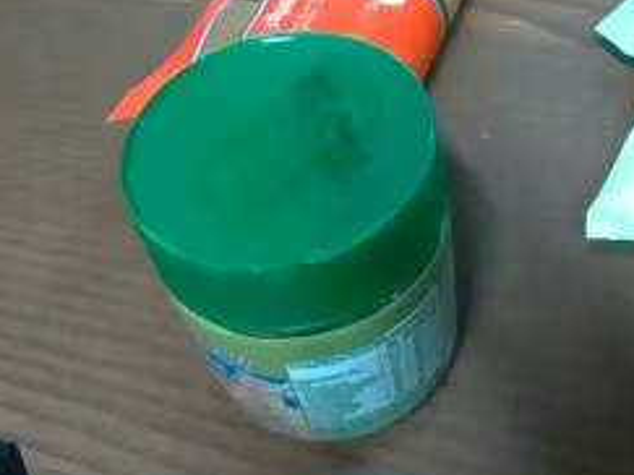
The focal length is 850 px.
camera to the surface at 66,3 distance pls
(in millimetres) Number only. 353
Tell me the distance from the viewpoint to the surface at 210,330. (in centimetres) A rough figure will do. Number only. 18
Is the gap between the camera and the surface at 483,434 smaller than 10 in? Yes
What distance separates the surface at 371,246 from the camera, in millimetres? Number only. 162
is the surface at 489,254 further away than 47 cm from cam No
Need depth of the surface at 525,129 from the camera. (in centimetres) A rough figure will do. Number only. 27
